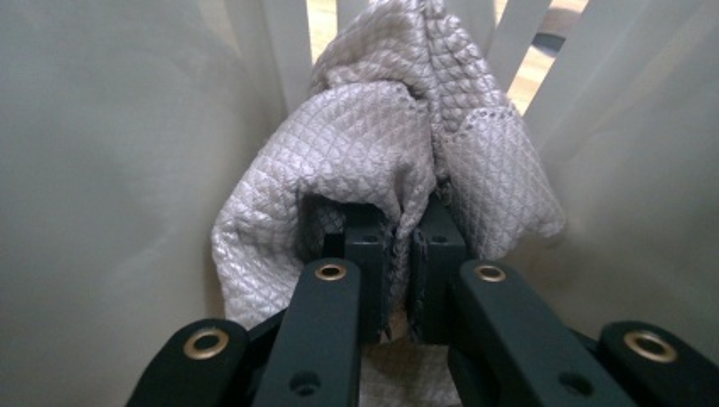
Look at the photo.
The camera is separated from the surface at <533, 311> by 0.062 meters.
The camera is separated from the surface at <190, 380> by 0.051 meters.
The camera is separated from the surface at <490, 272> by 0.074 meters.
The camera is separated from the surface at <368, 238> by 0.081 meters.
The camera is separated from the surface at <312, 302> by 0.063 meters.
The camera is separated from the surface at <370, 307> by 0.080 meters.
